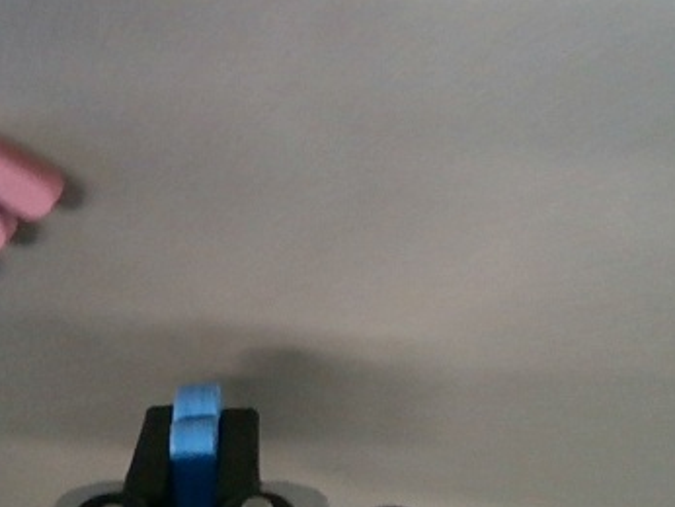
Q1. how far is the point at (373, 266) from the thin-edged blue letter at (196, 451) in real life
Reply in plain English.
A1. About 5.3 cm apart.

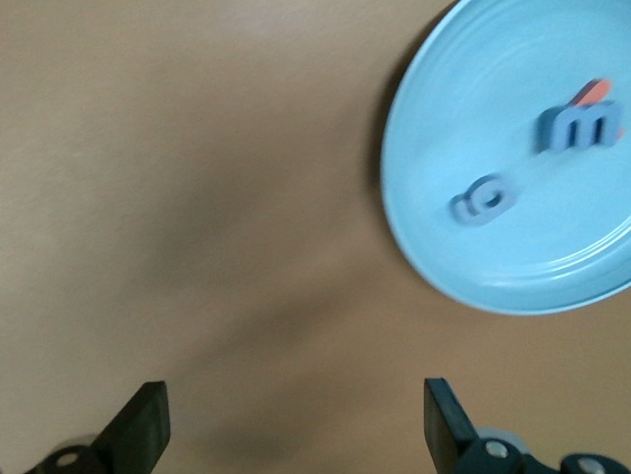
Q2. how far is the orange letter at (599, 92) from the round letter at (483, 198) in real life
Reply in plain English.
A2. About 8.1 cm apart.

